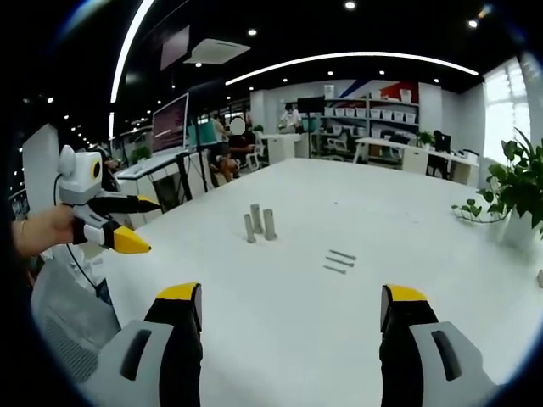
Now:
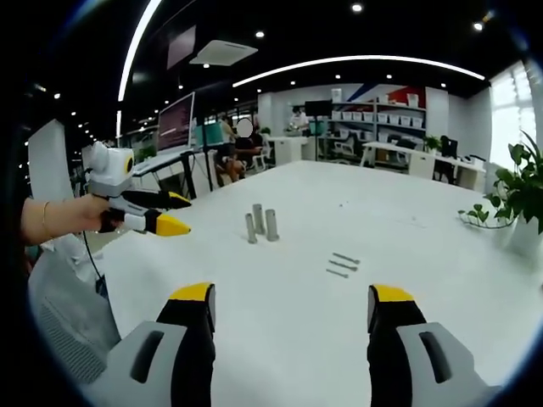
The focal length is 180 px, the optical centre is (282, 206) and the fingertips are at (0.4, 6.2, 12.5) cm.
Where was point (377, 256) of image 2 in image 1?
[372, 251]
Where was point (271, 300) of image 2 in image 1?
[272, 297]
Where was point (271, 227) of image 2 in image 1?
[269, 226]
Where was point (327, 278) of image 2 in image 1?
[325, 275]
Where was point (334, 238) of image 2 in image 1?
[330, 235]
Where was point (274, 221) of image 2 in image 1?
[272, 221]
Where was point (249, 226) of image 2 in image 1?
[247, 226]
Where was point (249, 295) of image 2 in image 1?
[249, 293]
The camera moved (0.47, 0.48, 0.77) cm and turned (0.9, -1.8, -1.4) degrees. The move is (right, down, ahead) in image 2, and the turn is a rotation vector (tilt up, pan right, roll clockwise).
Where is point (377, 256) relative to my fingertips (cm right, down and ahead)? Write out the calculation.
Same point in image 1: (372, 251)
Lens distortion: too large to triangulate
Estimated depth ~ 29.2 cm
Right of the camera ~ 17.4 cm
Down from the camera ~ 9.2 cm
Offset = (right, down, depth) - fingertips = (17.4, 9.2, 29.2) - (0.4, 6.2, 12.5) = (17.0, 3.0, 16.7) cm
Is that point where the fingertips would close? no
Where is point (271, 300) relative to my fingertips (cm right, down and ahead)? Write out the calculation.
Same point in image 1: (272, 297)
Lens distortion: small
Without the rotation = (272, 297) rotated by (-0.9, 1.8, 1.4) degrees = (275, 300)
Parallax in x = 275 - 271 = 4 px, too small to triangulate
Estimated depth ~ 22.7 cm
Right of the camera ~ -1.6 cm
Down from the camera ~ 13.2 cm
Offset = (right, down, depth) - fingertips = (-1.6, 13.2, 22.7) - (0.4, 6.2, 12.5) = (-2.0, 7.0, 10.2) cm
Is that point where the fingertips would close? no
